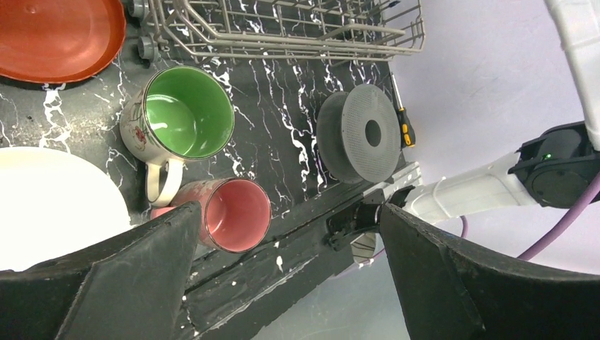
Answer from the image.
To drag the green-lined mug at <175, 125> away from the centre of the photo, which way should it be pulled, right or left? left
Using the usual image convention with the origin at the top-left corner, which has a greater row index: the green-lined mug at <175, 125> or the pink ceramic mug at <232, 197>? the pink ceramic mug
